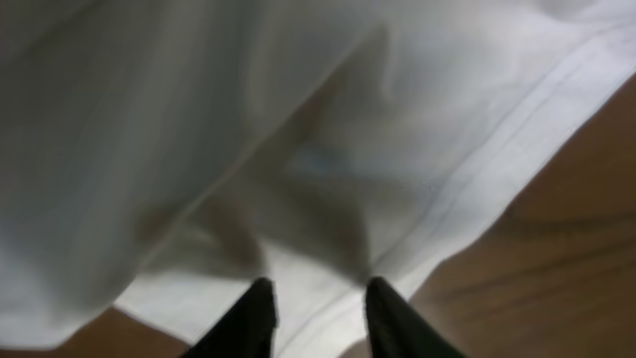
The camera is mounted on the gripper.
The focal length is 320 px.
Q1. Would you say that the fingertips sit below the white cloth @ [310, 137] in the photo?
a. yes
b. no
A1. a. yes

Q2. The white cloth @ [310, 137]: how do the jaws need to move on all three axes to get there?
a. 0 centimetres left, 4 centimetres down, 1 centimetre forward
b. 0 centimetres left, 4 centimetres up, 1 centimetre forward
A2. b. 0 centimetres left, 4 centimetres up, 1 centimetre forward

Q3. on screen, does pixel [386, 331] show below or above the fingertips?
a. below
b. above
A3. a. below

